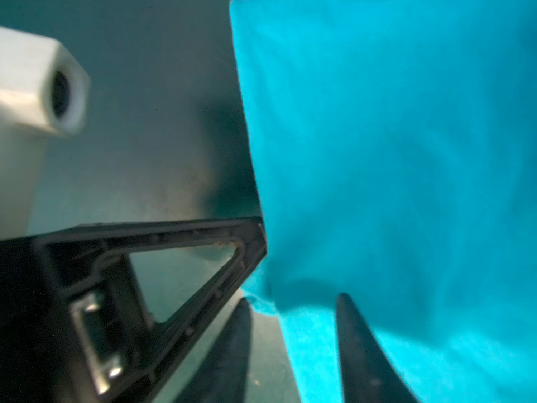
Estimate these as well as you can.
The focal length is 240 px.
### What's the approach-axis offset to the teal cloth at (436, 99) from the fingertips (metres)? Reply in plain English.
0.049 metres or so.

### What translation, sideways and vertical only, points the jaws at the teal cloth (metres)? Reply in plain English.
Needs 0.069 metres right and 0.068 metres up to point at the teal cloth.

